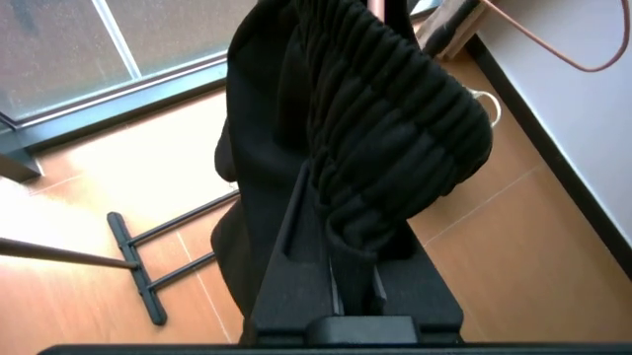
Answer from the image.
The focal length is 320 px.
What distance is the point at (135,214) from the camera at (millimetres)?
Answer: Somewhere near 1032 mm.
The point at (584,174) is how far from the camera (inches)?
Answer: Roughly 55.8 in from the viewpoint.
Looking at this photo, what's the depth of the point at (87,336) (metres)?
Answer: The camera is 0.937 m from the point at (87,336).
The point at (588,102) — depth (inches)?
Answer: 50.2 in or so.
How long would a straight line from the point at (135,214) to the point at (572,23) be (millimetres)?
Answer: That's roughly 1697 mm.
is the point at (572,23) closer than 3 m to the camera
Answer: yes
